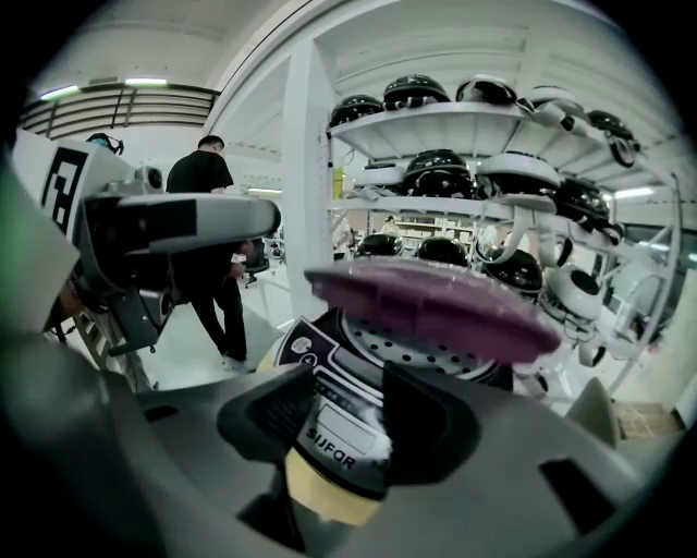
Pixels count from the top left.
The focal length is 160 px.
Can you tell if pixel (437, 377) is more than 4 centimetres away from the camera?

yes

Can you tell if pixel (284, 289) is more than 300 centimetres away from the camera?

no

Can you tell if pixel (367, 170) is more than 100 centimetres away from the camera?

no

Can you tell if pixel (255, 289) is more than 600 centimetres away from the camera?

no

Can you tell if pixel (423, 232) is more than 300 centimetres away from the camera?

yes

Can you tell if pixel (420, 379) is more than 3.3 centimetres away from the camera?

yes

